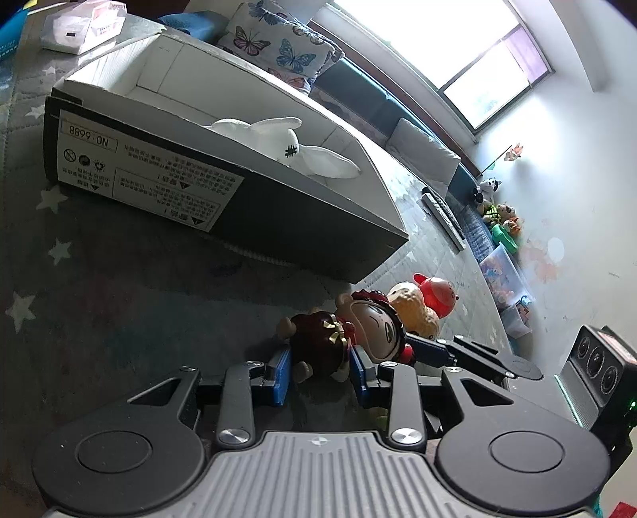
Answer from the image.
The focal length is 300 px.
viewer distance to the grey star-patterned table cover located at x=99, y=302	128 mm.
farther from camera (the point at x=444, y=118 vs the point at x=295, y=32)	The point at x=444, y=118.
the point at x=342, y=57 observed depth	1398 mm.
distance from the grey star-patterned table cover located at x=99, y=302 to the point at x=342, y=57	1853 mm.
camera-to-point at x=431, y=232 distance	548 mm.
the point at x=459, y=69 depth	2148 mm.
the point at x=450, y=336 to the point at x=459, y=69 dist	3021 mm.
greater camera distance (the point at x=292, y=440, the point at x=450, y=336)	The point at x=450, y=336.
